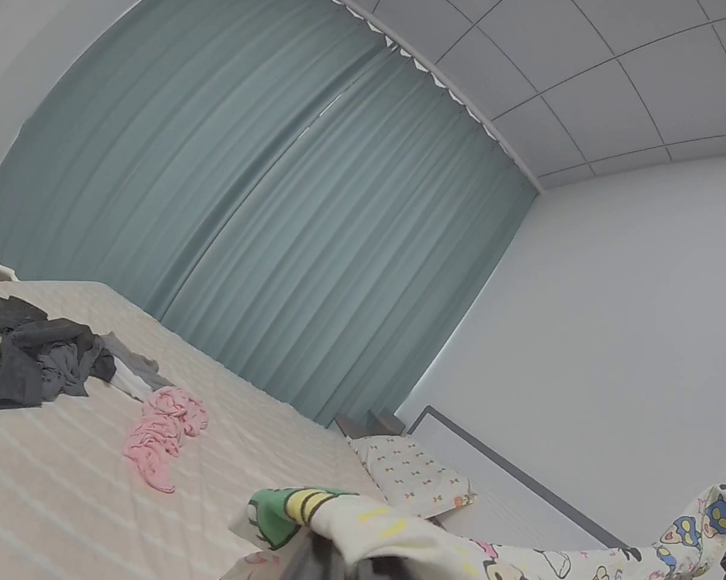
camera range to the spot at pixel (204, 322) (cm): 168.9
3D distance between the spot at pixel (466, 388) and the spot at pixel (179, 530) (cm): 164.8
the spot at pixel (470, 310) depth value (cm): 223.4
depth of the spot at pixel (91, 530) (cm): 26.3
